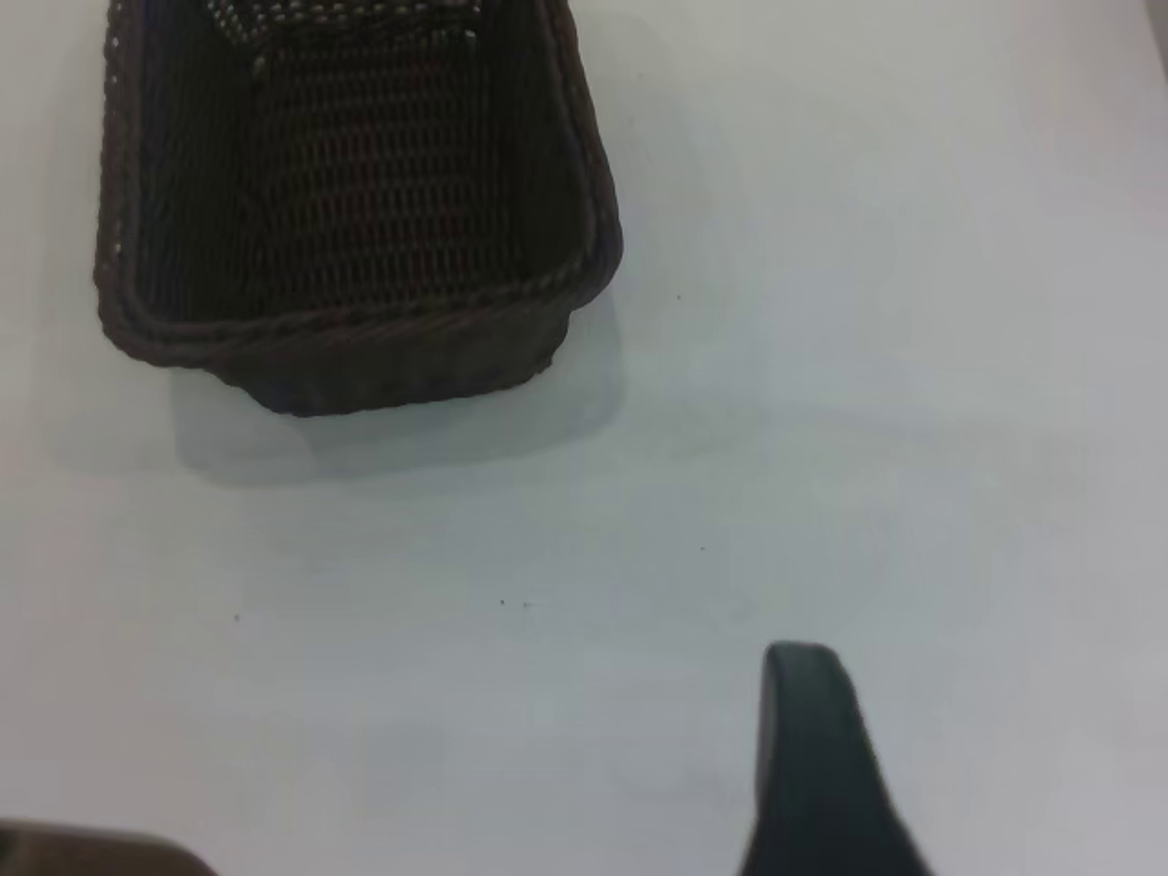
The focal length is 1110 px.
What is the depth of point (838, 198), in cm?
58.3
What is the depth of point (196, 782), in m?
0.42
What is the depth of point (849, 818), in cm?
8.9
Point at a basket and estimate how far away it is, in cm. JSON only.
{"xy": [356, 203], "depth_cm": 55.5}
